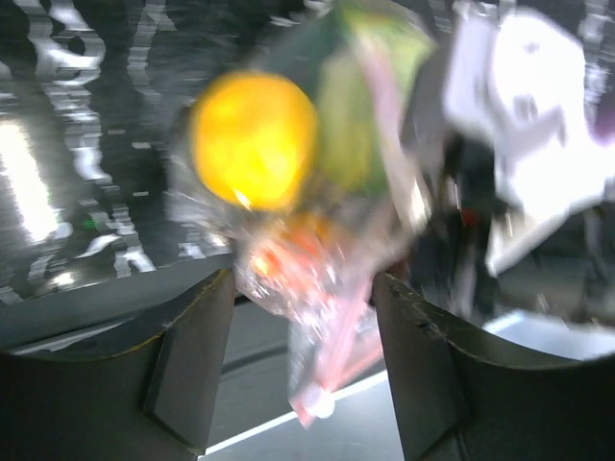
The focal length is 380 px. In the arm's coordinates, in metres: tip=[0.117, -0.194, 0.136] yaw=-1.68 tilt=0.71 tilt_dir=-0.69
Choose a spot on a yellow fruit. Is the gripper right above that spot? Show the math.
Yellow fruit: pixel (255, 119)
Going straight down, the gripper lands at: (227, 213)
Offset right in the image ≈ 0.002 m
Offset up in the image ≈ 0.063 m
Image right, in the arm's axes = (cos(yaw), sin(yaw)) = (cos(-1.68), sin(-1.68)) = (-0.109, -0.994)
Image up, in the arm's axes = (-sin(yaw), cos(yaw)) = (0.994, -0.109)
Move = offset right · image right + offset up · image up = 0.002 · (-0.109, -0.994) + 0.063 · (0.994, -0.109) = (0.062, -0.009) m
Target = tip + move = (0.117, -0.194) + (0.062, -0.009) = (0.179, -0.203) m
Length of the move = √(0.062² + (-0.009)²) = 0.063 m
Lined up (within 0.02 m)? 0.063 ≥ 0.02, so no
